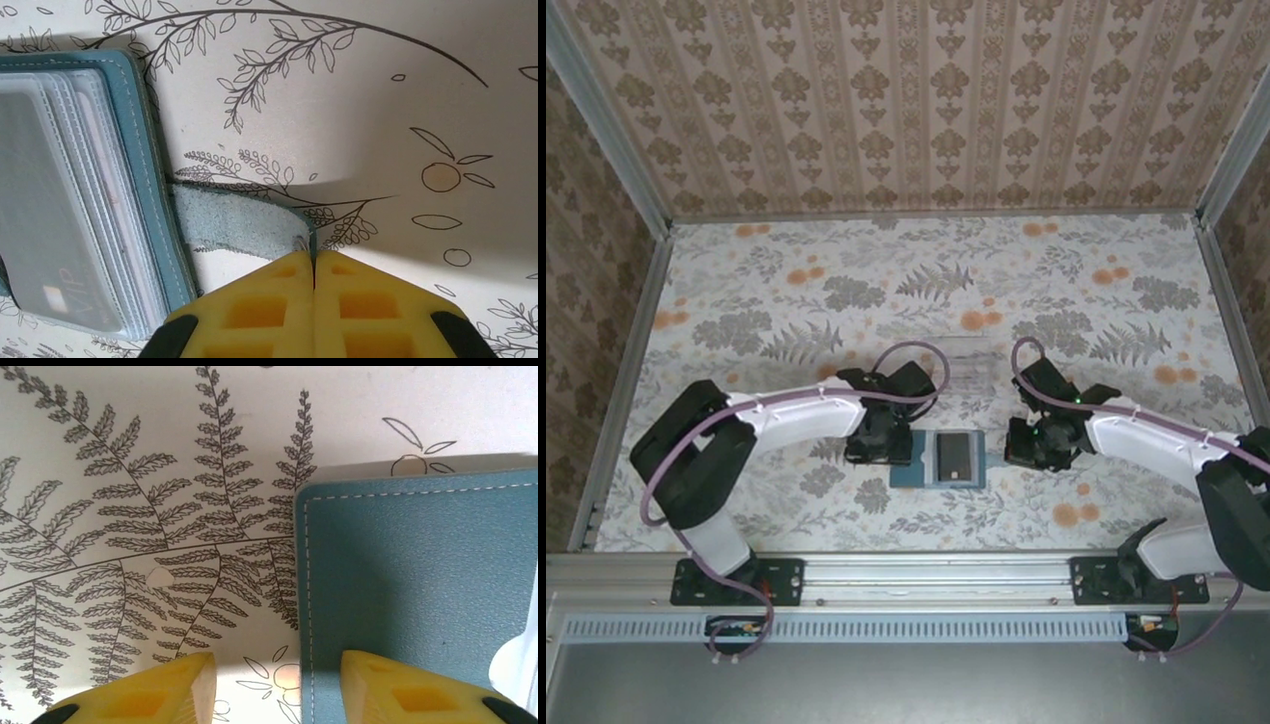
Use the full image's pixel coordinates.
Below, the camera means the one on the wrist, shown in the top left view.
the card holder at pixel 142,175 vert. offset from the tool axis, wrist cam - up 0.014 m
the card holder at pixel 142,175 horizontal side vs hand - left
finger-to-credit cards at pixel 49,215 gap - 0.086 m
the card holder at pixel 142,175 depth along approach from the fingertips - 0.022 m
